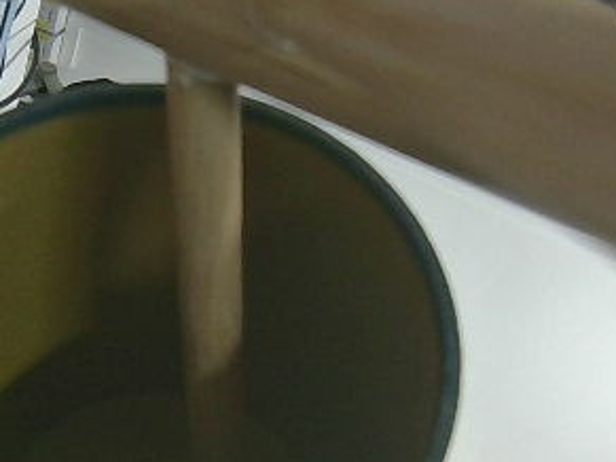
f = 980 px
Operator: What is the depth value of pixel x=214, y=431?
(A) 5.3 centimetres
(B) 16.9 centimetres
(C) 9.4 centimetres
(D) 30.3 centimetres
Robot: (B) 16.9 centimetres
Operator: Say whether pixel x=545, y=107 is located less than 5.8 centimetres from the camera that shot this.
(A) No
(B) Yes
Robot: (A) No
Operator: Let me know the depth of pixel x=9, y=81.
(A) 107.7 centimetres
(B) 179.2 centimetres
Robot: (A) 107.7 centimetres
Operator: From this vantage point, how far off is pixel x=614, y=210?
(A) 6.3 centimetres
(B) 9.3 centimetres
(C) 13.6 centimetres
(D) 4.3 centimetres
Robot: (B) 9.3 centimetres
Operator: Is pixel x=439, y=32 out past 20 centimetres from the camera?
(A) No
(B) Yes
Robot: (A) No
